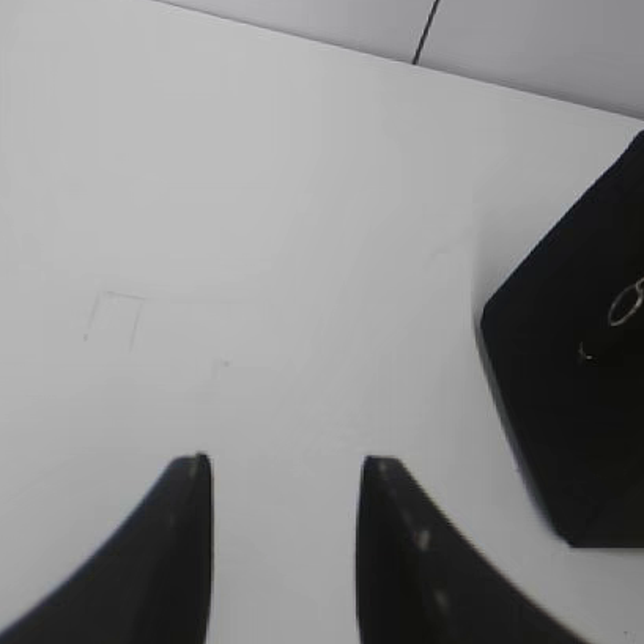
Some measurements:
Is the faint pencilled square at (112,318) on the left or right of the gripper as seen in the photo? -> Left
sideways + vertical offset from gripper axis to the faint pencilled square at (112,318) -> Left: 91 millimeters, down: 80 millimeters
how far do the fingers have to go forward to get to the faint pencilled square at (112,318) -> 287 millimeters
